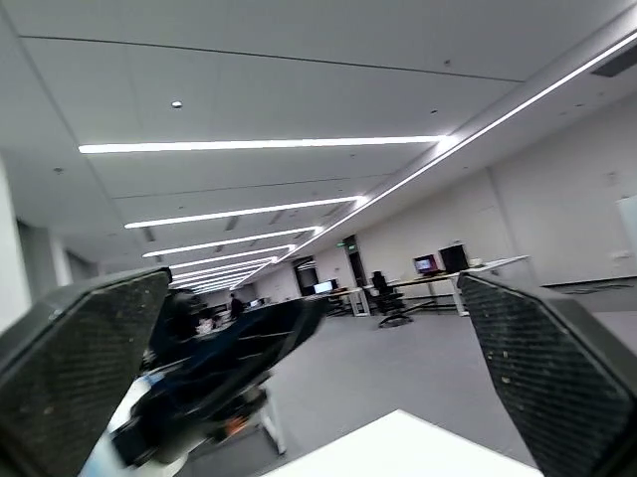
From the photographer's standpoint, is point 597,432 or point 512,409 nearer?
point 597,432

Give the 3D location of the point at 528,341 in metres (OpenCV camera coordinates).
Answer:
(0.047, 0.019, 0.067)

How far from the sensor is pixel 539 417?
6.4cm

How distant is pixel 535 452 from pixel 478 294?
38 millimetres

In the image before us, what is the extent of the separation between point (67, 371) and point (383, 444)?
752mm

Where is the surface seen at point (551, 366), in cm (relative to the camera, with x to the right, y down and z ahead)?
(4.7, 2.2, 6.0)

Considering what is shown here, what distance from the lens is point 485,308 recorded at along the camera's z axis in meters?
0.08

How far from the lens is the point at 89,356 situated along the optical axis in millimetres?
67

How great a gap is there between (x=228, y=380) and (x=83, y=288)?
0.10 metres

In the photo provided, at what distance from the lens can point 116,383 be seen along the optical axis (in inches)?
2.93

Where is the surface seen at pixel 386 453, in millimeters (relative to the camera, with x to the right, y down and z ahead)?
(147, 415, 637)

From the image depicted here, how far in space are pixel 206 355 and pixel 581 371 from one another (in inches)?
5.84

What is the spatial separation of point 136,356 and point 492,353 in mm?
95

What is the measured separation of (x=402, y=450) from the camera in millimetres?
637

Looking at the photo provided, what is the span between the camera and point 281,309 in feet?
0.48

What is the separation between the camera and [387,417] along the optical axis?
770 mm

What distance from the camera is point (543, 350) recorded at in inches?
2.45

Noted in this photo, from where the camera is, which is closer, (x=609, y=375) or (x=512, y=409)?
(x=609, y=375)

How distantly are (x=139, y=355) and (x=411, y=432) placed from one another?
0.76 m

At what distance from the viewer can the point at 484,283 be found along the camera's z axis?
0.270 ft
